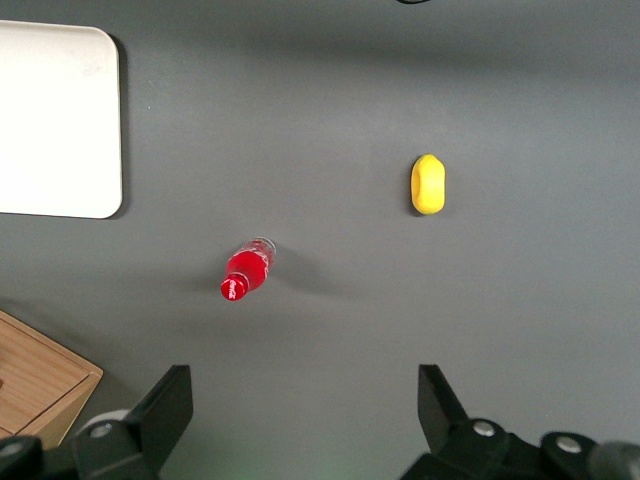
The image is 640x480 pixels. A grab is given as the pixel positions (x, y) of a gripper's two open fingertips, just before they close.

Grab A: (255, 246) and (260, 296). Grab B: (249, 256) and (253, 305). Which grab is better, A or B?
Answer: B

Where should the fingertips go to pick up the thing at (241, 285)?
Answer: [[223, 265], [258, 289]]

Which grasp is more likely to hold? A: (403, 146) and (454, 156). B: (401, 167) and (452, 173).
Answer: B

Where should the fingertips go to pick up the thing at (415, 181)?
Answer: [[414, 213], [443, 159]]

